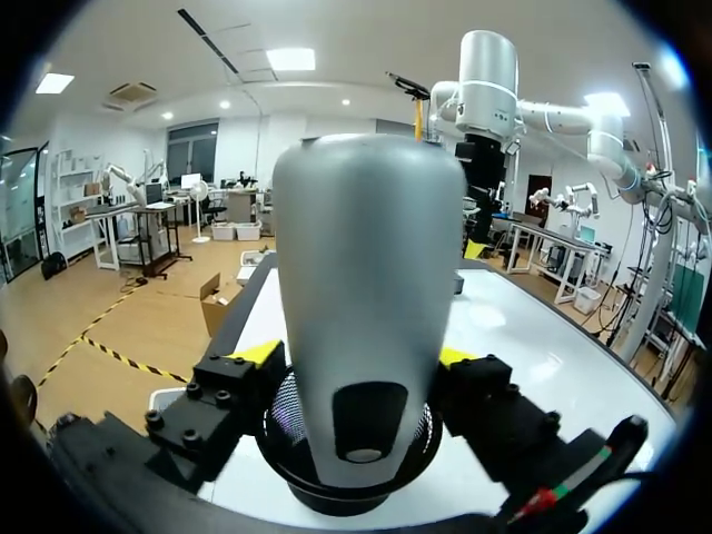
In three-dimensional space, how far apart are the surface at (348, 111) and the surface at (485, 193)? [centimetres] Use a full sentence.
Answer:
The surface at (348, 111) and the surface at (485, 193) sit about 495.6 centimetres from each other.
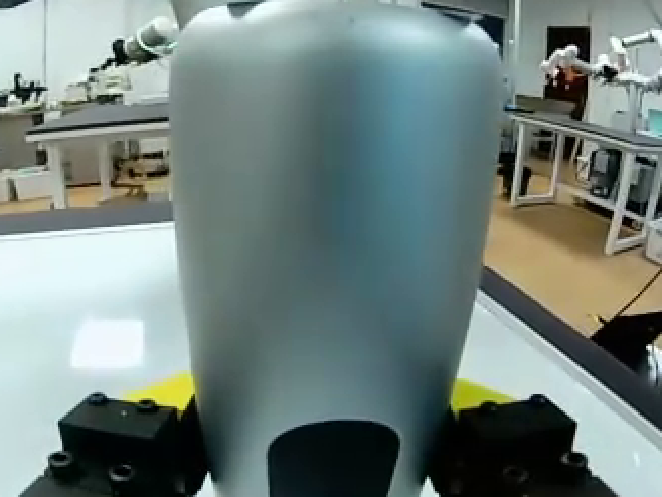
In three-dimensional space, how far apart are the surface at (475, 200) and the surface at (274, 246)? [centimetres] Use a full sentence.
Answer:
The surface at (475, 200) and the surface at (274, 246) sit about 3.2 centimetres from each other.
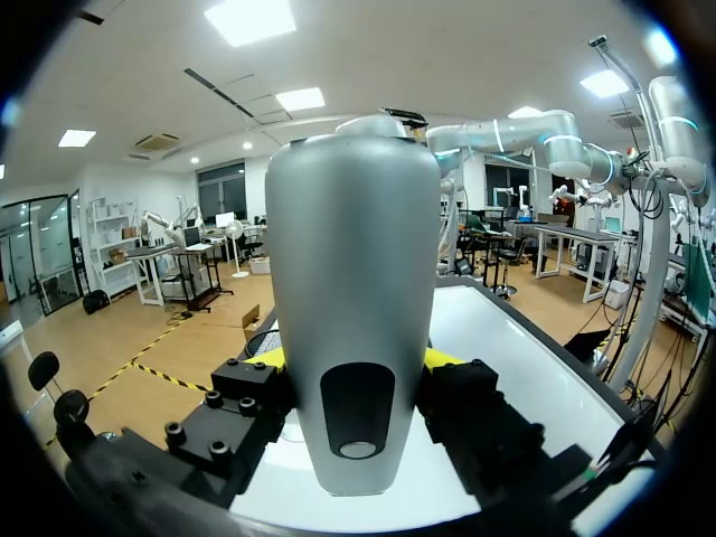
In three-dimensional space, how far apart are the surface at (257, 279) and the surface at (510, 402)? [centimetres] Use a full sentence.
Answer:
The surface at (257, 279) and the surface at (510, 402) sit about 379.9 centimetres from each other.
